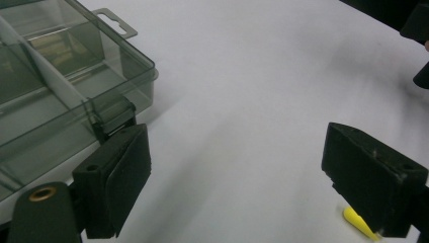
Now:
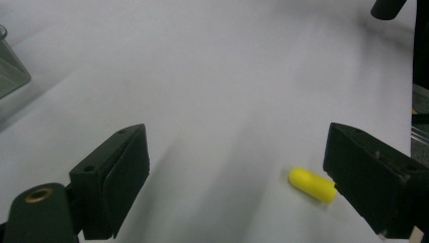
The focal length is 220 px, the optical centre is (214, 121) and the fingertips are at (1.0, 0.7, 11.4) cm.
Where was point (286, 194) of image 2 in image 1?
[341, 226]
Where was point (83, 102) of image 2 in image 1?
[187, 127]
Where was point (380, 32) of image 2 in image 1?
[419, 97]
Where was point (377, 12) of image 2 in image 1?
[420, 81]
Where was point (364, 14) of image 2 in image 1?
[405, 79]
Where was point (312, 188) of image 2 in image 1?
[363, 225]
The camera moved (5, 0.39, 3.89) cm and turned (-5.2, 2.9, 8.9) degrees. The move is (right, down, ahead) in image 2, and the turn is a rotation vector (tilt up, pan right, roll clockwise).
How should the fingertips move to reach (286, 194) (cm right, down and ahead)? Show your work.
In image 1: (341, 226)
Lens distortion: small
Corrected for the turn = (341, 226) rotated by (5.2, -2.9, -8.9) degrees = (335, 182)
Parallax in x = 335 - 286 = 49 px
Pixels from centre = 335 - 214 = 121 px
Depth = (focal length × move right - pixels from centre × move ahead) / parallax = (220 × 5 - 121 × 3.89) / 49 = (1100 - 470.69) / 49 = 629.31 / 49 = 12.8 cm
Right of the camera = (x - centre x) × depth / focal length = (286 - 214) × 12.8 / 220 = 4.2 cm
Down from the camera = (y - centre y) × depth / focal length = (194 - 121) × 12.8 / 220 = 4.2 cm
Offset = (right, down, depth) - fingertips = (4.2, 4.2, 12.8) - (1.0, 0.7, 11.4) = (3.2, 3.5, 1.4) cm
Between the fingers? no
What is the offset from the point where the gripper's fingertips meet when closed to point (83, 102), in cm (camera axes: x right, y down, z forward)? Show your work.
In image 1: (187, 127)
Lens distortion: small
Corrected for the turn = (187, 127) rotated by (5.2, -2.9, -8.9) degrees = (175, 112)
Parallax in x = 175 - 83 = 92 px
Pixels from centre = 175 - 214 = -39 px
Depth = (focal length × move right - pixels from centre × move ahead) / parallax = (220 × 5 - (-39) × 3.89) / 92 = (1100 - (-151.71)) / 92 = 1251.71 / 92 = 13.6 cm
Right of the camera = (x - centre x) × depth / focal length = (83 - 214) × 13.6 / 220 = -8.1 cm
Down from the camera = (y - centre y) × depth / focal length = (102 - 121) × 13.6 / 220 = -1.2 cm
Offset = (right, down, depth) - fingertips = (-8.1, -1.2, 13.6) - (1.0, 0.7, 11.4) = (-9.1, -1.9, 2.2) cm
Between the fingers? no
